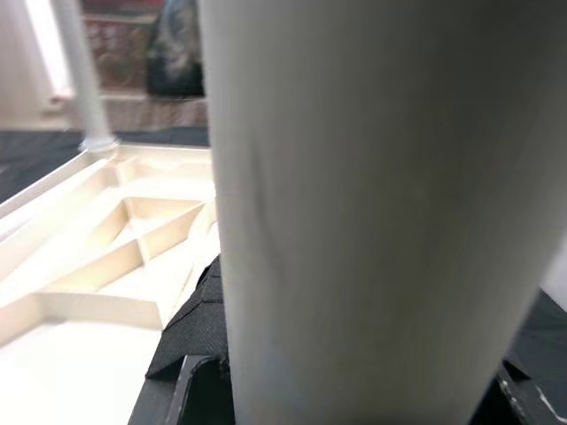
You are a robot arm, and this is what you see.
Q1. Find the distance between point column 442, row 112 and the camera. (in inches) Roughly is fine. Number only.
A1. 2

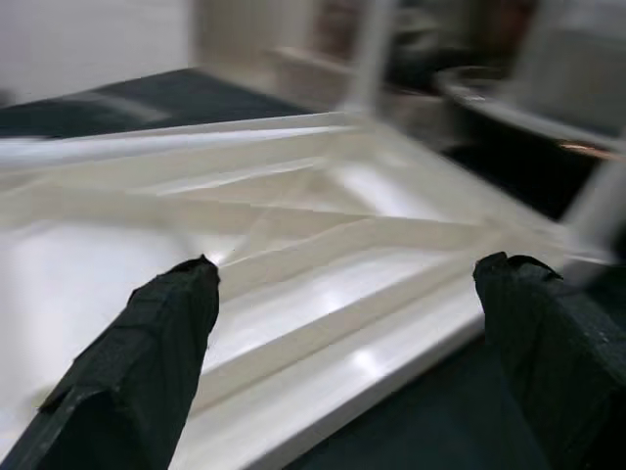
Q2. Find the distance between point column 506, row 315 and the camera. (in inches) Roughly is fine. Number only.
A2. 3

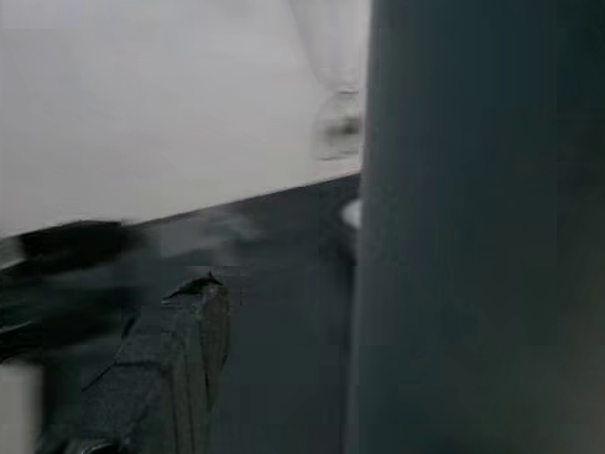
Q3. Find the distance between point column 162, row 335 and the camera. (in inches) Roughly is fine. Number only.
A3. 3

